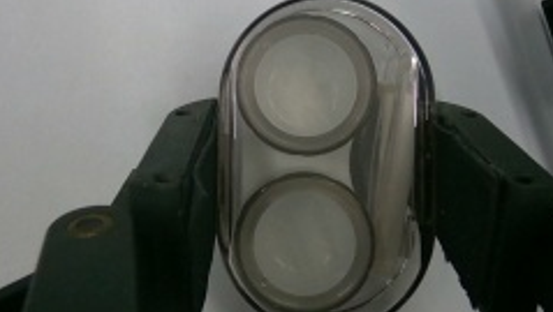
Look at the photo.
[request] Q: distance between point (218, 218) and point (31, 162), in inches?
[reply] 2.3 inches
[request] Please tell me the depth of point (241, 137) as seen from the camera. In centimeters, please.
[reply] 8.6 centimeters or so.
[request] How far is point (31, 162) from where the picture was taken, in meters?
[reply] About 0.119 meters from the camera.
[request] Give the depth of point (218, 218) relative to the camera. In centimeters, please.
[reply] Estimated at 8.8 centimeters.
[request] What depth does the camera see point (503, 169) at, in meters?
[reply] 0.068 meters or so.
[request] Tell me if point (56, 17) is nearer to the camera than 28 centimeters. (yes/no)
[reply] Yes
